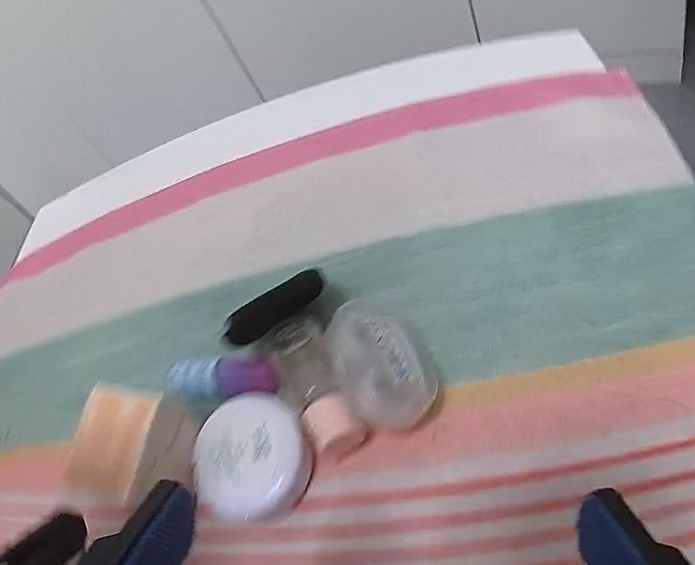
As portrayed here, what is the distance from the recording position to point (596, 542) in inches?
3.43

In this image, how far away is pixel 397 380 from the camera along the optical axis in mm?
192

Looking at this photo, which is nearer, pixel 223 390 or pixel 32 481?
pixel 223 390

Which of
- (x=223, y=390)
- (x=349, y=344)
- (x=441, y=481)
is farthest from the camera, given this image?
(x=223, y=390)

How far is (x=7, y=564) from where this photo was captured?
112 mm

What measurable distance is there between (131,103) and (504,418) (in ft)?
3.755

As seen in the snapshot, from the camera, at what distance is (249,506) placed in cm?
19.0

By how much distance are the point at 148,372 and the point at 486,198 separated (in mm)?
213

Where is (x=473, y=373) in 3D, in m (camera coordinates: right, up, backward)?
(0.053, -0.038, -0.204)

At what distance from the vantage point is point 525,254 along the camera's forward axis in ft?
0.748

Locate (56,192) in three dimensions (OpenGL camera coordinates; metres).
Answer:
(-0.864, 0.293, -1.294)

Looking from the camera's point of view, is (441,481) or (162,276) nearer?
(441,481)

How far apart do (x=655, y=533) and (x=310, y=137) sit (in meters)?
0.311

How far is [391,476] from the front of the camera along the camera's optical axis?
192 mm

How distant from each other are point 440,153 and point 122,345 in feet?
0.754

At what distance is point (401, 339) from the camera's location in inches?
8.27

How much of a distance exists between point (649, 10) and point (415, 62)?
0.768 meters

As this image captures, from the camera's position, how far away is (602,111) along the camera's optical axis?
265mm

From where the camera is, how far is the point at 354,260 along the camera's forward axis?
262 mm

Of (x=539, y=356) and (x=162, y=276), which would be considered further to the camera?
(x=162, y=276)

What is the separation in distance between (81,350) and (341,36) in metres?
0.822

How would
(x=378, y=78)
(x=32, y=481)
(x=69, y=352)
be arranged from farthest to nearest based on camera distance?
1. (x=378, y=78)
2. (x=69, y=352)
3. (x=32, y=481)

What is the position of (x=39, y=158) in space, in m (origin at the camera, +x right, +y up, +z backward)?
(-0.862, 0.374, -1.179)
